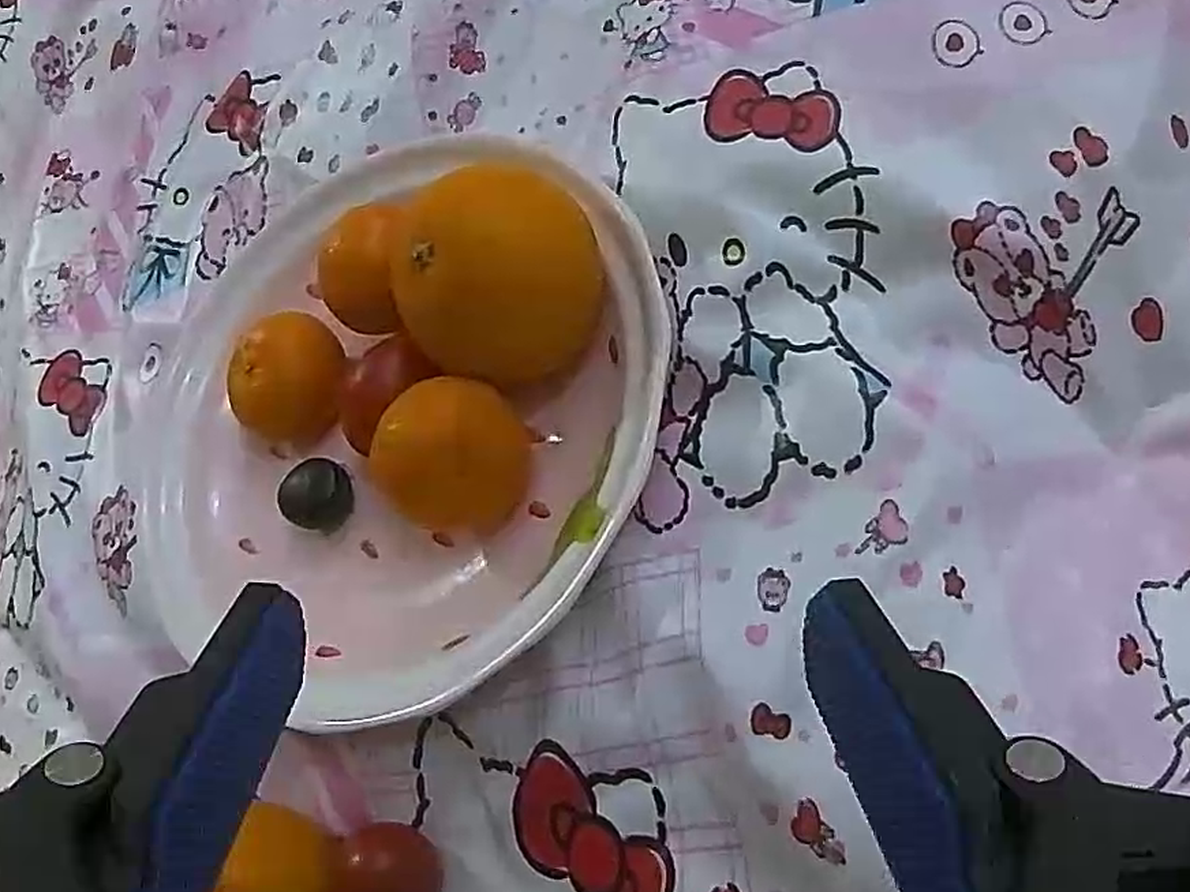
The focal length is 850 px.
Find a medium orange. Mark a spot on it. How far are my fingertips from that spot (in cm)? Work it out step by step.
Where the fingertips would meet: at (561, 610), depth ≈ 12.9 cm
Medium orange: at (491, 261), depth ≈ 21.9 cm
Forward = object depth − fingertip depth = 21.9 − 12.9 = 9.0 cm
Right of the fingertips ≈ -1.7 cm
Down from the fingertips ≈ -6.7 cm
Straight-line distance = √(forward² + right² + down²) = √(9.0² + (-1.7)² + (-6.7)²) = 11.3 cm
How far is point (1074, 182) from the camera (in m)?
0.179
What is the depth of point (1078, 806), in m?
0.062
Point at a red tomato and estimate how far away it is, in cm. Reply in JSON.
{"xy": [385, 876], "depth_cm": 19.8}
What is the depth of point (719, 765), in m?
0.176
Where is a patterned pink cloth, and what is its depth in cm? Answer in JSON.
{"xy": [1099, 2], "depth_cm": 18.4}
